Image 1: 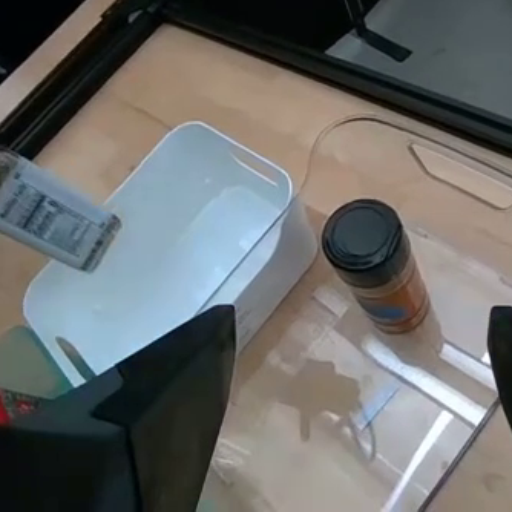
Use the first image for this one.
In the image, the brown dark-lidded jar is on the right.
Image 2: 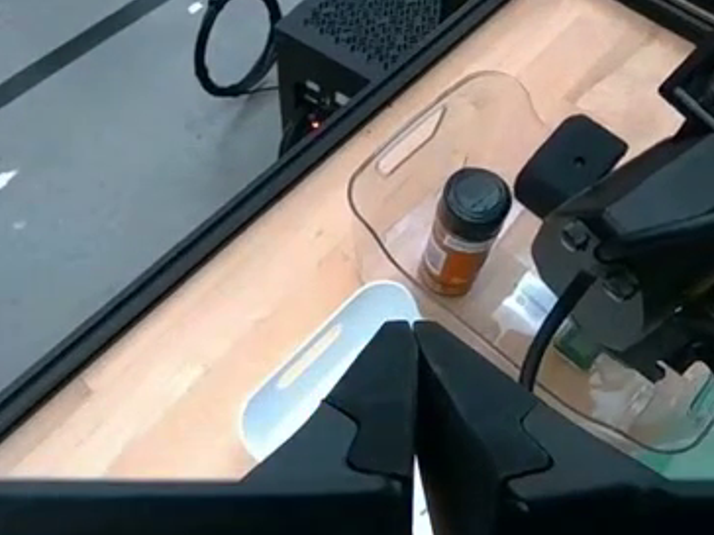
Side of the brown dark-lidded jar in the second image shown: right.
